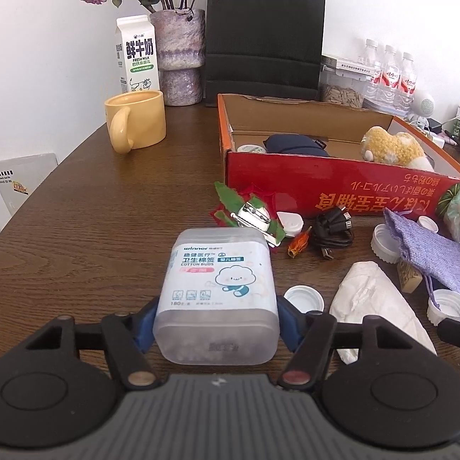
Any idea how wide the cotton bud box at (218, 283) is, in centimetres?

From the image, the width of the cotton bud box at (218, 283) is estimated at 5.7 cm.

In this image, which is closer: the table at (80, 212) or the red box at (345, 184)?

Of the table at (80, 212) and the red box at (345, 184), the one in front from the camera's view is the red box.

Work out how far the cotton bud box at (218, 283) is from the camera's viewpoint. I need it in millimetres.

The cotton bud box at (218, 283) is at a depth of 130 mm.

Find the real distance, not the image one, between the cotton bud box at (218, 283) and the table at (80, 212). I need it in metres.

As the crow flies, the cotton bud box at (218, 283) to the table at (80, 212) is 0.211 m.

